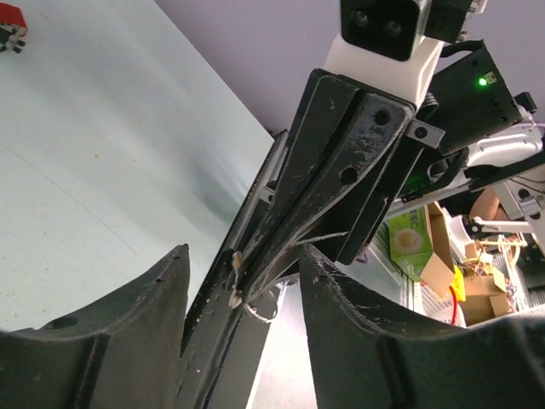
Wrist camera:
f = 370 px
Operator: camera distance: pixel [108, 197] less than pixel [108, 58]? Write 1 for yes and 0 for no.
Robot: 1
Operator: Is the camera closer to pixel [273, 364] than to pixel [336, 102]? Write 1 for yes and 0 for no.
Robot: 0
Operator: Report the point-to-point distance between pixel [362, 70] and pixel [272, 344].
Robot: Approximately 45.5 centimetres
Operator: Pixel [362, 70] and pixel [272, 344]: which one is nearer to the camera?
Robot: Pixel [362, 70]
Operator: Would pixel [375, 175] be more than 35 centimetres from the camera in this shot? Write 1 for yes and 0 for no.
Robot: 0
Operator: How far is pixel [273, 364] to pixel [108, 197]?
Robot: Approximately 33.3 centimetres
